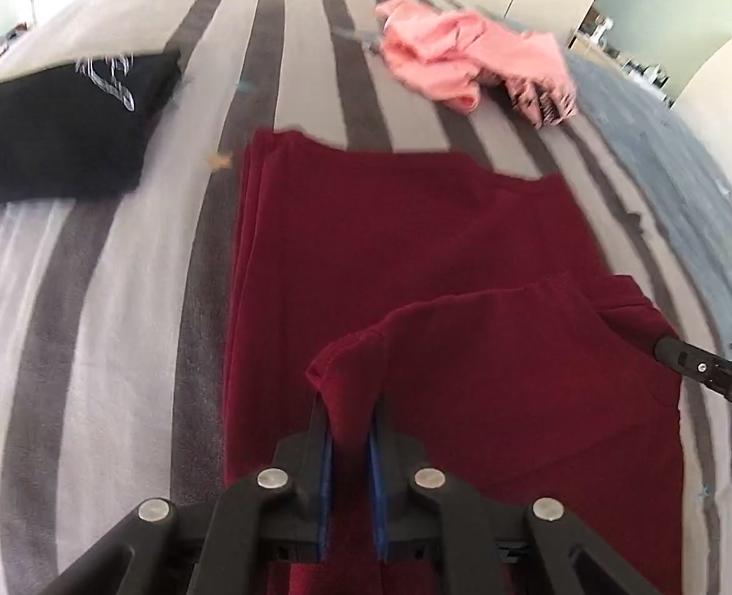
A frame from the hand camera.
Q: Estimate the distance from the camera to the spot at (104, 485). In metres, please.
A: 0.129 meters
Q: Can you measure the spot at (511, 90) to the spot at (104, 485)? In metres, please.
A: 0.514 meters
Q: what is distance of the spot at (121, 142) to the camera
In metres, please.
A: 0.206 meters
Q: How far from the camera would you say the spot at (567, 236) is? In metres, please.
A: 0.286 meters
Q: What's the depth to the spot at (164, 264)? In metres, please.
A: 0.193 meters
Q: Where along the depth axis is the spot at (113, 320), counting from the camera? In metres, please.
A: 0.170 meters
